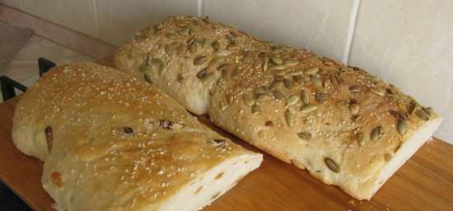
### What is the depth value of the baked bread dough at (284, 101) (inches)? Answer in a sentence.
The depth of the baked bread dough at (284, 101) is 24.5in.

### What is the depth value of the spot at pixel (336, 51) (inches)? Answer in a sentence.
The depth of the spot at pixel (336, 51) is 28.0in.

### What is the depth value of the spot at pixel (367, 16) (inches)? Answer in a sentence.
The depth of the spot at pixel (367, 16) is 26.5in.

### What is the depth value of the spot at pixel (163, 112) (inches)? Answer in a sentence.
The depth of the spot at pixel (163, 112) is 24.3in.

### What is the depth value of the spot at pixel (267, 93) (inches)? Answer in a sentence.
The depth of the spot at pixel (267, 93) is 24.9in.

